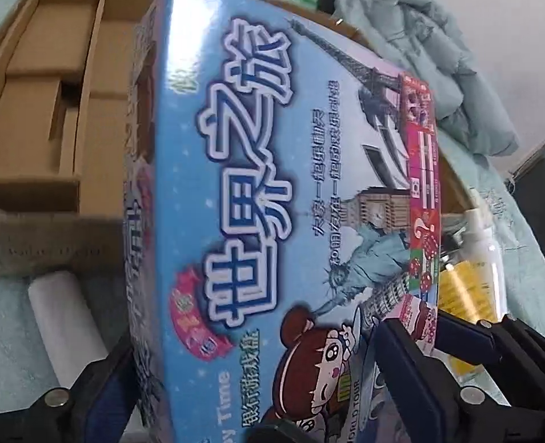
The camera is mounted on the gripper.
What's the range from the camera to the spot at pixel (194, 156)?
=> It's roughly 0.075m from the lens.
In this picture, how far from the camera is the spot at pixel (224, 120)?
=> Estimated at 0.079m.
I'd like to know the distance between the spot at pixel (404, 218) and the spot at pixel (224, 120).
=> It's about 0.075m.
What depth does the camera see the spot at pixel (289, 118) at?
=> Looks like 0.091m.
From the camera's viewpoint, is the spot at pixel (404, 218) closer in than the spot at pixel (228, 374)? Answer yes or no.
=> No
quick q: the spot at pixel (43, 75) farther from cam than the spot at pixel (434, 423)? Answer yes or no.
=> Yes
